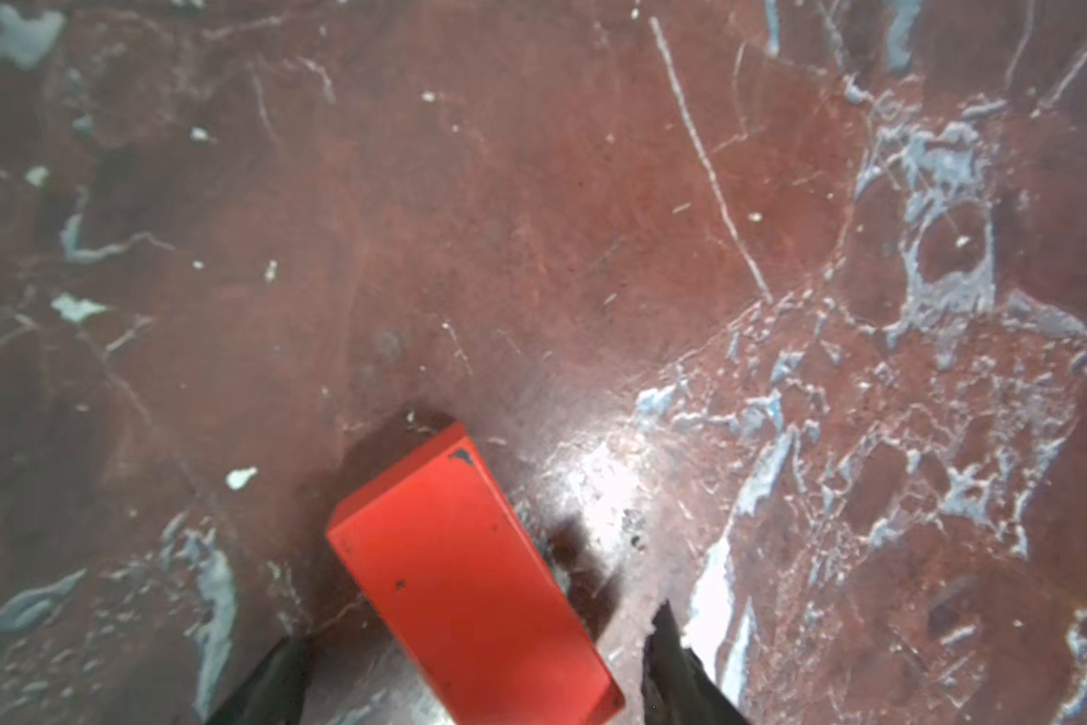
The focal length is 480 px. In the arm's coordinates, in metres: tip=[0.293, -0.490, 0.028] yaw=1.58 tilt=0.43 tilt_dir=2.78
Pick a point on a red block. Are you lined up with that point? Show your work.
Red block: pixel (464, 601)
Spot straight below the gripper: (473, 653)
Error right in the image ≈ -0.003 m
Error up in the image ≈ 0.014 m
Image right, in the arm's axes = (cos(yaw), sin(yaw)) = (cos(1.58), sin(1.58)) = (-0.009, 1.000)
Image up, in the arm's axes = (-sin(yaw), cos(yaw)) = (-1.000, -0.009)
Move = error right × image right + error up × image up = -0.003 × (-0.009, 1.000) + 0.014 × (-1.000, -0.009) = (-0.014, -0.003) m
Goal = tip + move = (0.293, -0.490) + (-0.014, -0.003) = (0.279, -0.493) m
Distance to move = √((-0.014)² + (-0.003)²) = 0.014 m
Lined up (within 0.02 m)? 0.014 < 0.02, so yes
